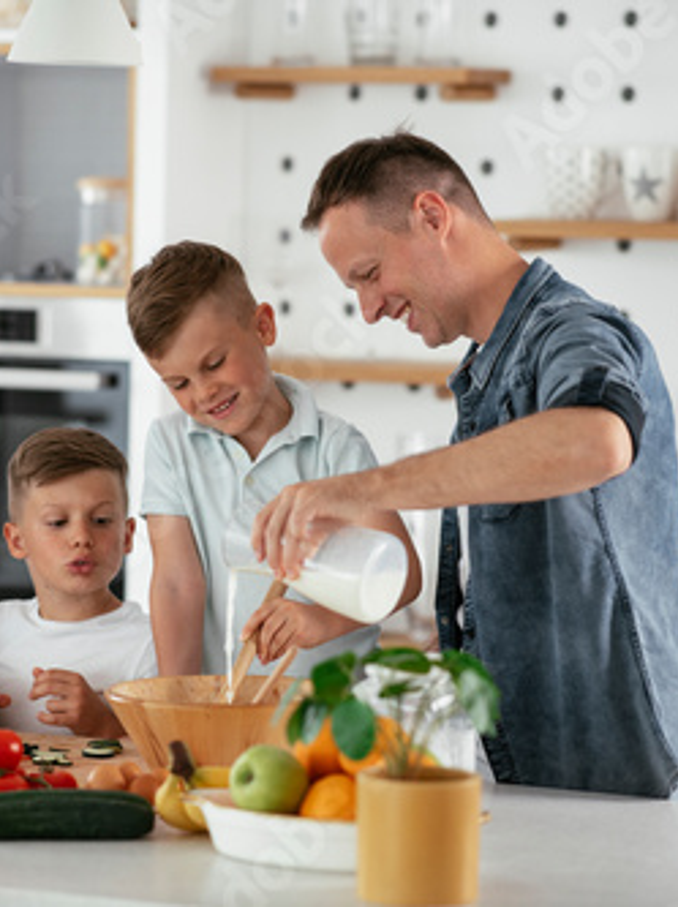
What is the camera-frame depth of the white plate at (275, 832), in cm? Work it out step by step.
Edge pixels: (204, 819), (356, 856)
Actual size across the line of sight ≈ 12.5 cm
Size in the image = √((356 − 204)² + (856 − 819)²) = 156 px
Focal length ≈ 1830 px
Distance from the camera = focal length × actual size / size in the image = 1830 × 12.5 / 156 = 146.6 cm
